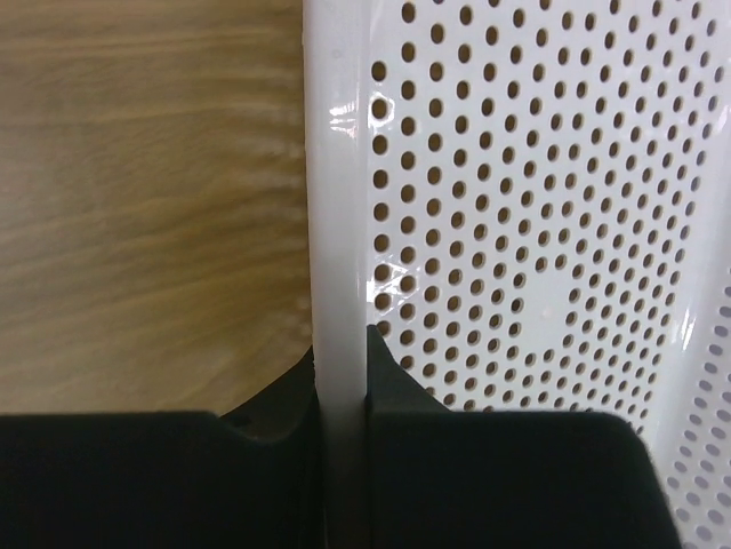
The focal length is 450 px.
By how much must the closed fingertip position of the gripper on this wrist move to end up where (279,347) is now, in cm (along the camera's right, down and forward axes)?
(-2.9, 0.8, 2.8)

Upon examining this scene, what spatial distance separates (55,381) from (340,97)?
0.448 feet

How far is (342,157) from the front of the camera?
8.4cm

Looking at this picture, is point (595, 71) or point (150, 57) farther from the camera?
point (595, 71)

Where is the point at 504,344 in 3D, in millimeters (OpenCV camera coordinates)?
(66, 33, 220)

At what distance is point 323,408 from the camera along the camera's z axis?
0.09 m

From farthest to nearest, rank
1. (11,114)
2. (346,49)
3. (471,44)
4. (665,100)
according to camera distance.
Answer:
1. (665,100)
2. (471,44)
3. (11,114)
4. (346,49)

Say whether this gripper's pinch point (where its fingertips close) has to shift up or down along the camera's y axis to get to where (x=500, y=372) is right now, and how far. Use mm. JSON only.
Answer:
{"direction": "down", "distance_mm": 28}

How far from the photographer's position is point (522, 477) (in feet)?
0.10

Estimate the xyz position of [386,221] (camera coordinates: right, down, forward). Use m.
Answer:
(0.007, -0.022, 0.177)

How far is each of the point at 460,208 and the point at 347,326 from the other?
0.374 feet

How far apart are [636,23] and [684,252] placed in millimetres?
132

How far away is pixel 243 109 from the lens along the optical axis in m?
0.15

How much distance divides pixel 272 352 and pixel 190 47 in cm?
10.9

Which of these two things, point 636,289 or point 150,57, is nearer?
point 150,57

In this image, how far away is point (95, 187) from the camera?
5.41 inches

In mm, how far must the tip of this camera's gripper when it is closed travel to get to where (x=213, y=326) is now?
53

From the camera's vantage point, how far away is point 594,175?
21.0 centimetres

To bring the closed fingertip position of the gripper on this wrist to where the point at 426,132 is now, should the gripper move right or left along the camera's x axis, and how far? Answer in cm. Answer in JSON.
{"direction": "right", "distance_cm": 2.8}

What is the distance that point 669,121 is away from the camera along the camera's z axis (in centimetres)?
21.9

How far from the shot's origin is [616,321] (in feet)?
0.82

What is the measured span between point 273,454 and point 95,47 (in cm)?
13.5

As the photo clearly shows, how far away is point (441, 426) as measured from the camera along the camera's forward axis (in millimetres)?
33

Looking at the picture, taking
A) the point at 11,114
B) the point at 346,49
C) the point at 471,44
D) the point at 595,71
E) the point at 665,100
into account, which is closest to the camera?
the point at 346,49

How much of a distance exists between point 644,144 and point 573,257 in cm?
6.4

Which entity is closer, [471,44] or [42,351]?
[42,351]

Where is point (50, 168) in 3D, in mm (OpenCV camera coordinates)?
(-94, -32, 132)
